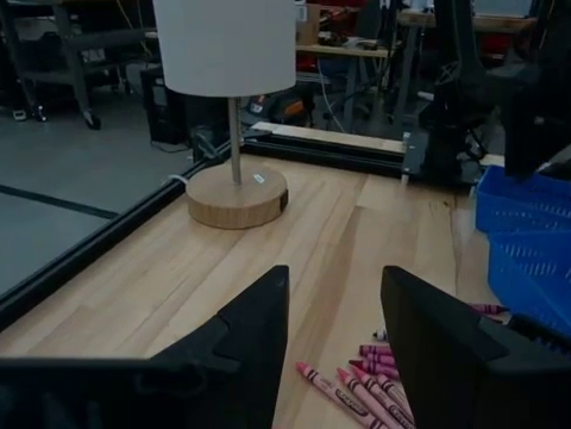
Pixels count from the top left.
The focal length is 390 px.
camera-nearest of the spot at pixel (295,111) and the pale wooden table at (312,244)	the pale wooden table at (312,244)
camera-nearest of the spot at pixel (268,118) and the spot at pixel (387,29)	the spot at pixel (268,118)
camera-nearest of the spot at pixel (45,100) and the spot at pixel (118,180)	the spot at pixel (118,180)
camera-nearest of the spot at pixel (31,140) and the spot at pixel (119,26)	the spot at pixel (31,140)
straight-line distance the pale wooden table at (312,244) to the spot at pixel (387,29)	271 centimetres
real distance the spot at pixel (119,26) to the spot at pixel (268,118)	233 centimetres
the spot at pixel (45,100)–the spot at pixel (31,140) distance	67 centimetres
